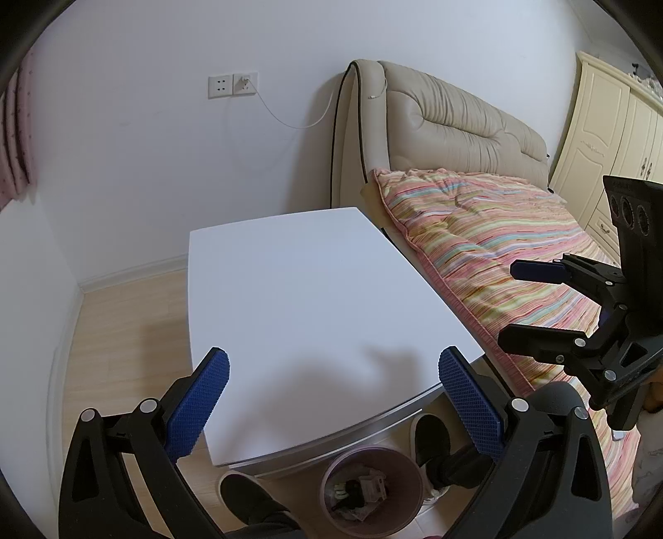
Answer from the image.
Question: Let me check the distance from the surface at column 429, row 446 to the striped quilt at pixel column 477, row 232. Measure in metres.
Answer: 0.602 meters

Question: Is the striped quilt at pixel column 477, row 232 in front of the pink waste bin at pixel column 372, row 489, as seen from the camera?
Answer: no

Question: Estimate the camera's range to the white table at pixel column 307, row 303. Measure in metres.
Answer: 0.326 meters

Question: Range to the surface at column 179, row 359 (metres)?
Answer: 0.707 meters

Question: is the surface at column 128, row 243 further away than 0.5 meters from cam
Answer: yes

